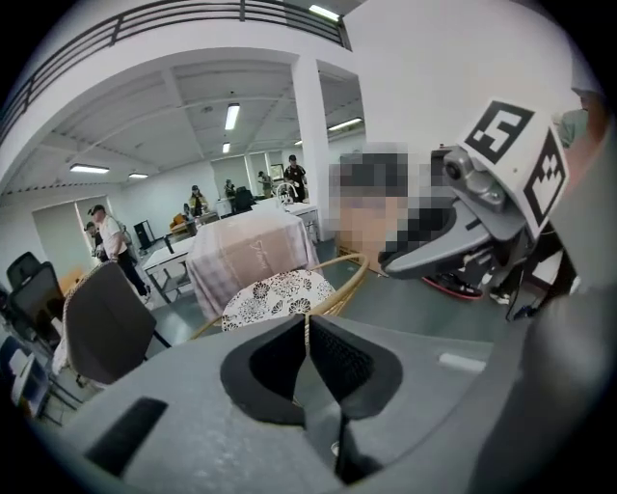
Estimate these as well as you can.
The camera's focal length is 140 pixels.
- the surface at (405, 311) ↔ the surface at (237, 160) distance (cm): 640
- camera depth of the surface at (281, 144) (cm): 500
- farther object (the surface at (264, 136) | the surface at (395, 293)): surface at (264, 136)
